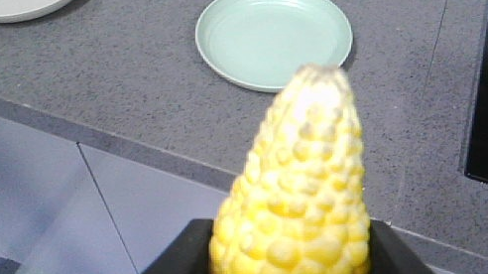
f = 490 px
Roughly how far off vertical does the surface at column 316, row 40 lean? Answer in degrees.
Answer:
84
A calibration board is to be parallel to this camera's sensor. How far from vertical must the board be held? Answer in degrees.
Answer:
52
